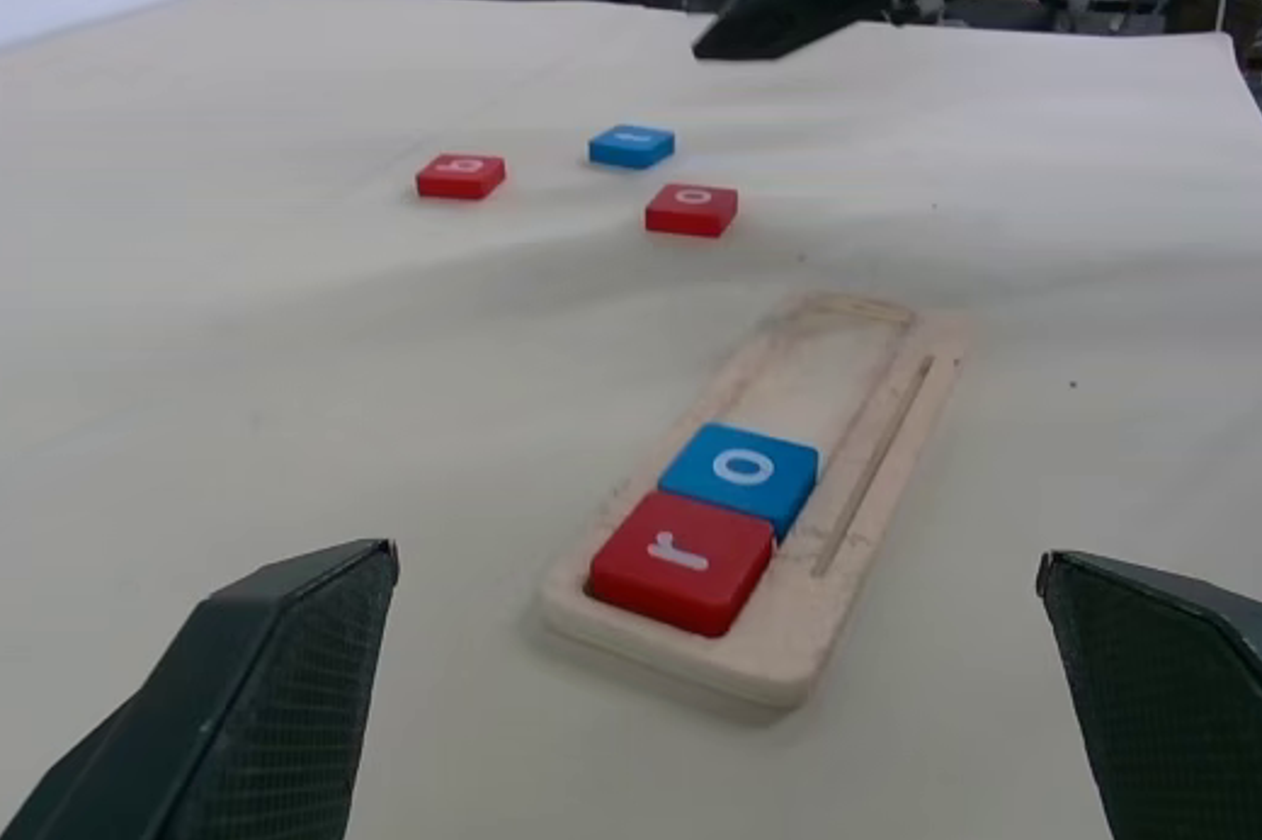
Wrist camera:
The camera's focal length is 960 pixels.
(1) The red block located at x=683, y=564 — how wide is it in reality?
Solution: 29 millimeters
